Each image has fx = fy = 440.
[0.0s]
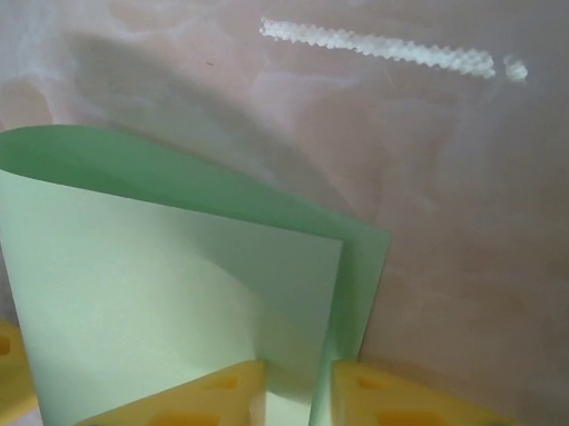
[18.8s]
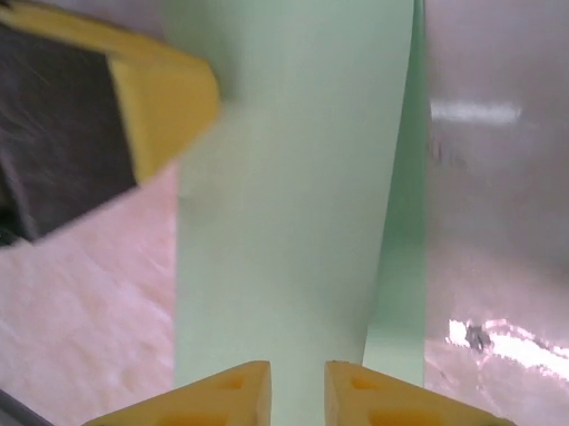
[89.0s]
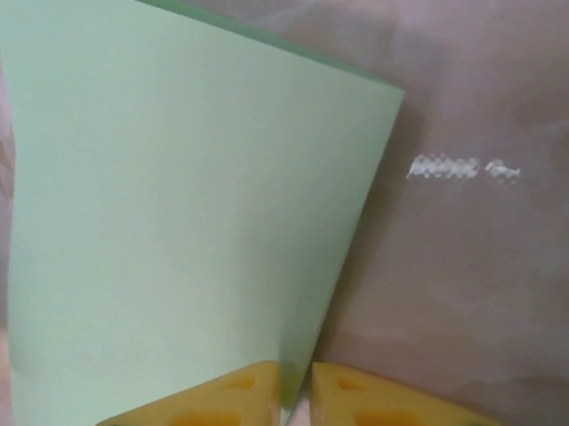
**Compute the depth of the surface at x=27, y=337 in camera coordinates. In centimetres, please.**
15.7 centimeters

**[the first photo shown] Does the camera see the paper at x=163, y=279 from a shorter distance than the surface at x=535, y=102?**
no

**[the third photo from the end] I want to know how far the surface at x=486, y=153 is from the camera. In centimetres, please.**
6.6 centimeters

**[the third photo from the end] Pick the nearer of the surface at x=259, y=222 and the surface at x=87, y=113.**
the surface at x=259, y=222

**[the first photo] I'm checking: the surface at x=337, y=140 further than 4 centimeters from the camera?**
yes

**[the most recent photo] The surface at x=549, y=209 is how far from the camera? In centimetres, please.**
6.6 centimeters

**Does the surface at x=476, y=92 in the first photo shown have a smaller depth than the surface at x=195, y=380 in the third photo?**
yes

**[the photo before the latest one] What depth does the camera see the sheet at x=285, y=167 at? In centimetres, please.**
14.9 centimeters

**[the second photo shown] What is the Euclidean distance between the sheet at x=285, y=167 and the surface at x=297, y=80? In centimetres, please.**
2.9 centimeters

